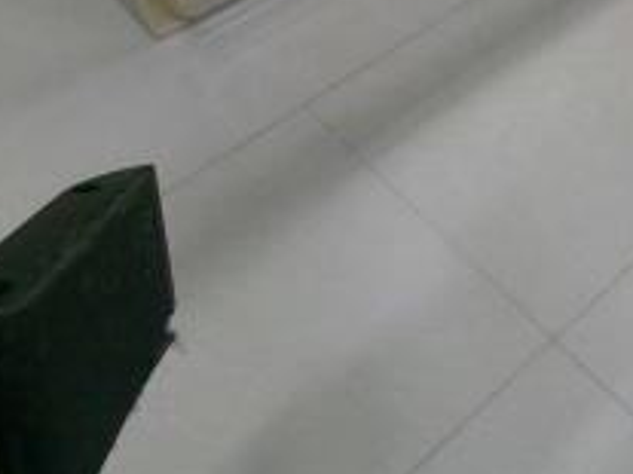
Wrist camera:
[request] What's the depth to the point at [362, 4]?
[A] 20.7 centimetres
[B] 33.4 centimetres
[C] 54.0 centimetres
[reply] [A] 20.7 centimetres
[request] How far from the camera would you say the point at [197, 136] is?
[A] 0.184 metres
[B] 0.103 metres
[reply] [A] 0.184 metres
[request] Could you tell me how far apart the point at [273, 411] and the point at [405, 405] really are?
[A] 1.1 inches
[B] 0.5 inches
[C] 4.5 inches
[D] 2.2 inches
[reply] [A] 1.1 inches
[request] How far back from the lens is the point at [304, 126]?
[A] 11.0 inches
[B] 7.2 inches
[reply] [B] 7.2 inches
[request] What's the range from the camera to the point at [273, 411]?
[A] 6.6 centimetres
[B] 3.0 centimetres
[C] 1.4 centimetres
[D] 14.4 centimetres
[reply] [D] 14.4 centimetres
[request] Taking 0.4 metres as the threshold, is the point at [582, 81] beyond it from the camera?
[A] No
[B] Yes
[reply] [A] No
